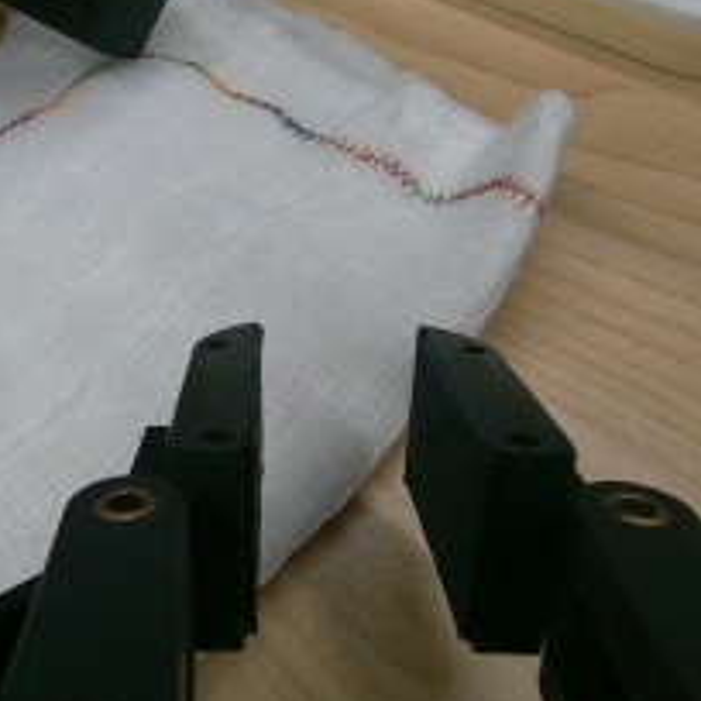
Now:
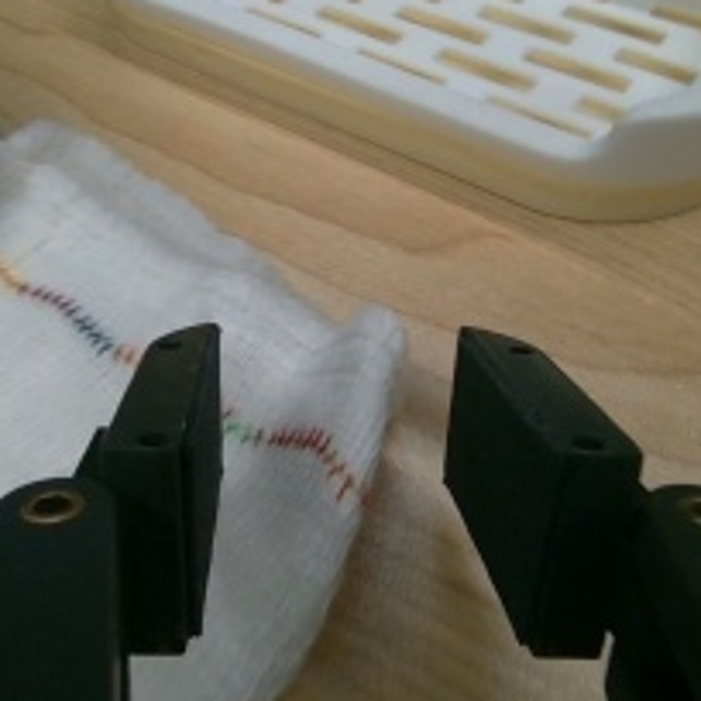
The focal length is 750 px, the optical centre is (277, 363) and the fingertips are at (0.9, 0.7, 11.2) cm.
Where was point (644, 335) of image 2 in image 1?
out of view
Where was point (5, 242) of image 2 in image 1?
[219, 63]
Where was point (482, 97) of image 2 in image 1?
out of view
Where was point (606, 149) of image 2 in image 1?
out of view
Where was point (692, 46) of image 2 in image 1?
out of view
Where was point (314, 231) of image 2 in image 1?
[474, 77]
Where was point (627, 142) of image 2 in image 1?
out of view
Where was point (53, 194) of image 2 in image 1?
[258, 32]
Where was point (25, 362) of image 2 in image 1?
[246, 143]
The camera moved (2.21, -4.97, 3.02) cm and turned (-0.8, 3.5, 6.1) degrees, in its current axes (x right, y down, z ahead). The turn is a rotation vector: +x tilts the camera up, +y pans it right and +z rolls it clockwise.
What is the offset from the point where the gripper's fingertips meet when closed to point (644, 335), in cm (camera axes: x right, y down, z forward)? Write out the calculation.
Same point in image 1: out of view, so can't triangulate
Depth ≈ 13.1 cm
Right of the camera = (x - centre x) × depth / focal length = (644 - 277) × 13.1 / 750 = 6.4 cm
Down from the camera = (y - centre y) × depth / focal length = (335 - 363) × 13.1 / 750 = -0.5 cm
Offset = (right, down, depth) - fingertips = (6.4, -0.5, 13.1) - (0.9, 0.7, 11.2) = (5.5, -1.2, 1.9) cm
Is that point where the fingertips would close? no
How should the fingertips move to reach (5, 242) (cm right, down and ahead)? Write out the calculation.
Same point in image 1: (219, 63)
Lens distortion: small
Corrected for the turn = (219, 63) rotated by (0.8, -3.5, -6.1) degrees = (140, 59)
Disparity in y = 59 - 242 = -183 px
Pixels from centre = 59 - 363 = -304 px
Depth = (focal length × move down - pixels from centre × move ahead) / disparity = (750 × (-4.97) - (-304) × 3.02) / (-183) = (-3727.5 - (-918.08)) / (-183) = -2809.42 / (-183) = 15.4 cm
Right of the camera = (x - centre x) × depth / focal length = (5 - 277) × 15.4 / 750 = -5.6 cm
Down from the camera = (y - centre y) × depth / focal length = (242 - 363) × 15.4 / 750 = -2.5 cm
Offset = (right, down, depth) - fingertips = (-5.6, -2.5, 15.4) - (0.9, 0.7, 11.2) = (-6.5, -3.2, 4.2) cm
Is that point where the fingertips would close? no
